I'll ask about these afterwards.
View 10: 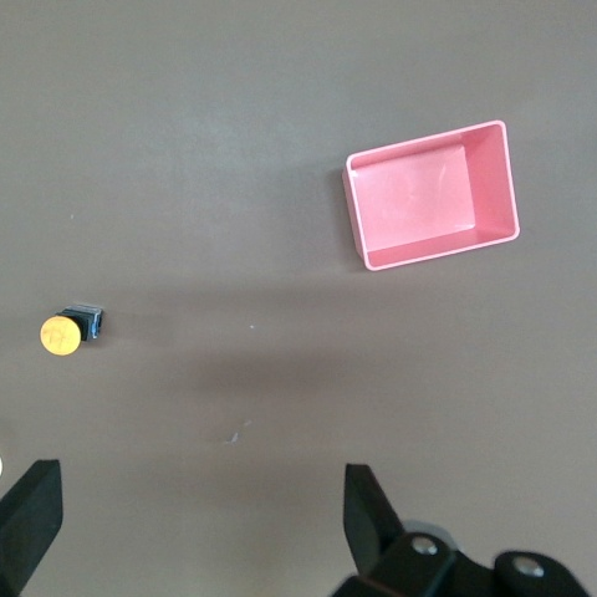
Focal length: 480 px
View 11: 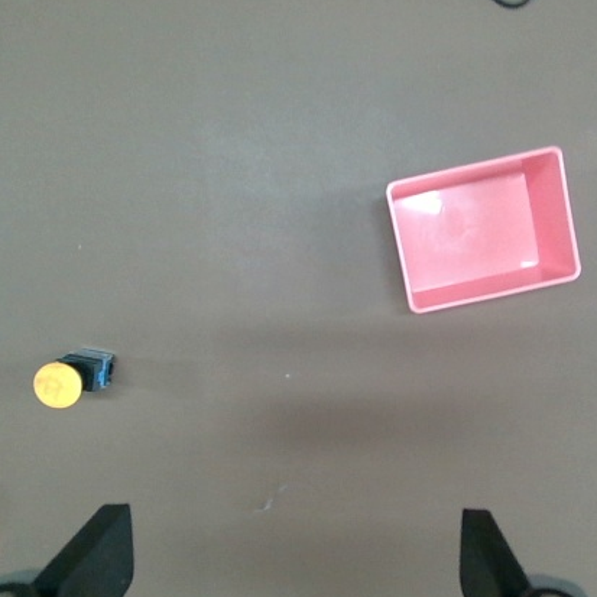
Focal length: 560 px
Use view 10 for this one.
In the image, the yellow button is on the left.
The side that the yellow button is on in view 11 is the left.
